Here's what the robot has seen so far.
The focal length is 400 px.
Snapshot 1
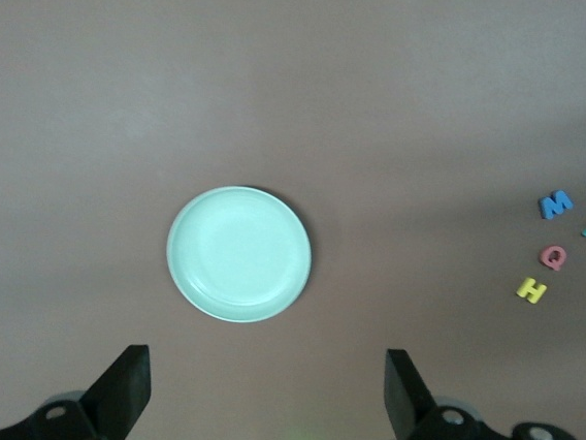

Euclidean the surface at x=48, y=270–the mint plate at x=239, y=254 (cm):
29
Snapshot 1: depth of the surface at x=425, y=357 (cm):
62
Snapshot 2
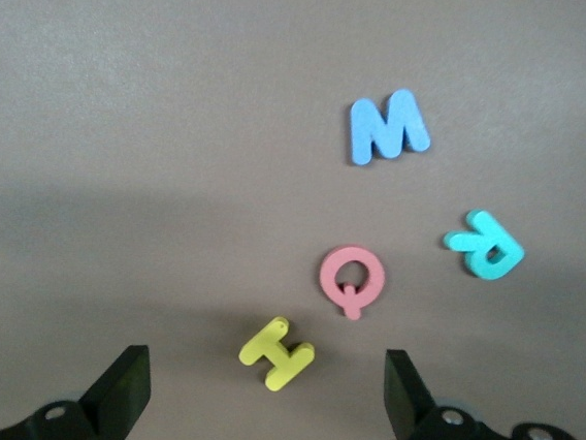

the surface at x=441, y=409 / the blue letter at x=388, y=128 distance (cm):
13
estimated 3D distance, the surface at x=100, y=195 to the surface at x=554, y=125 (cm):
24
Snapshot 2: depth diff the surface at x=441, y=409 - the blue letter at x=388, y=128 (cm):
-8
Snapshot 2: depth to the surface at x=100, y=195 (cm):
21
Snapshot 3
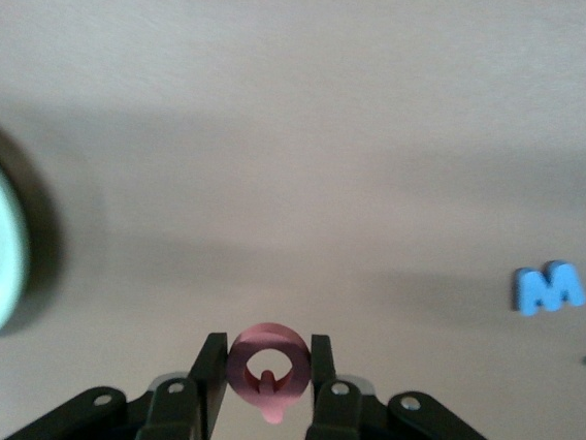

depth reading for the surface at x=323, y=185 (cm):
26
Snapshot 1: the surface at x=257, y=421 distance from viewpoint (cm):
65
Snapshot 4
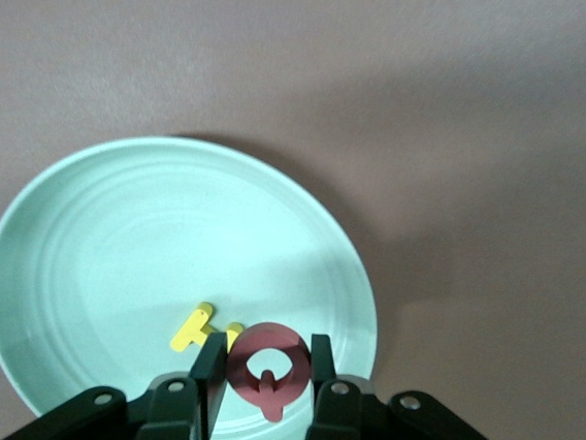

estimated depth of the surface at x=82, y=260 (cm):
22
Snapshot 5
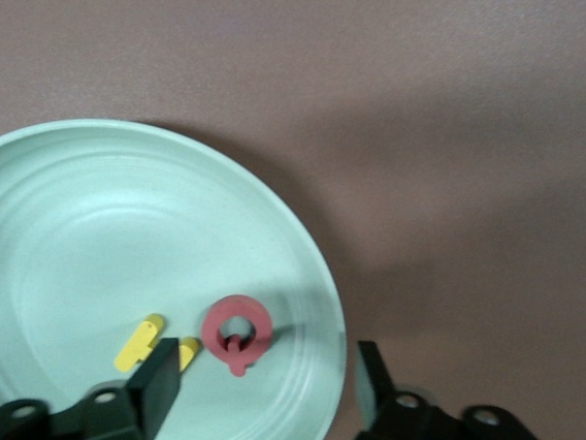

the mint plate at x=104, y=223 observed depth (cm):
19
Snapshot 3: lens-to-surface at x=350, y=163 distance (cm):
26
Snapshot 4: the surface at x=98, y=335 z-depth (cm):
23
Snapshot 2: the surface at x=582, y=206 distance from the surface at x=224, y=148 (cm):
19
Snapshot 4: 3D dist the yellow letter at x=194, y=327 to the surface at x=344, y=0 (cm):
18
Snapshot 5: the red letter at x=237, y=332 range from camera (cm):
19
